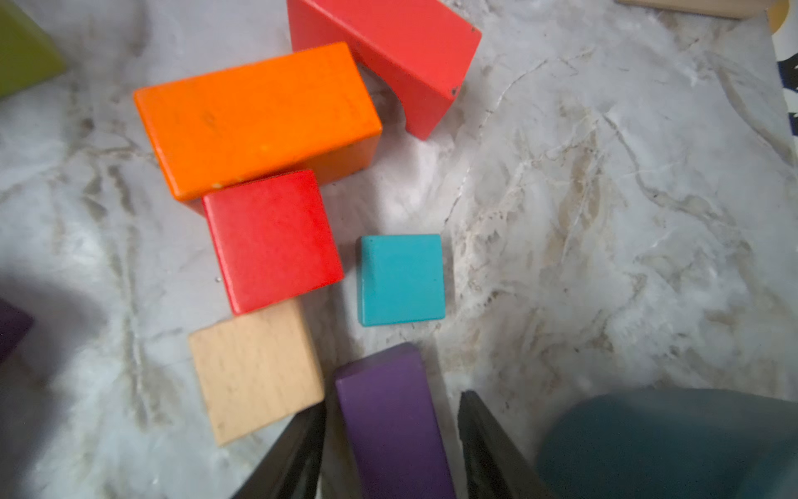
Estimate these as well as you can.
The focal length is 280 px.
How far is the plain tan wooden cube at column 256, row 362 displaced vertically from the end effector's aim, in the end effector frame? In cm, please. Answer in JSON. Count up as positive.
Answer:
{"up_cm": 2.6}
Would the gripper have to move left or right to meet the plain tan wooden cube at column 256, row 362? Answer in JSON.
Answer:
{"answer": "left"}
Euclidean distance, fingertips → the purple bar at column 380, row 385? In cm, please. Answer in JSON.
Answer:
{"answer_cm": 1.0}
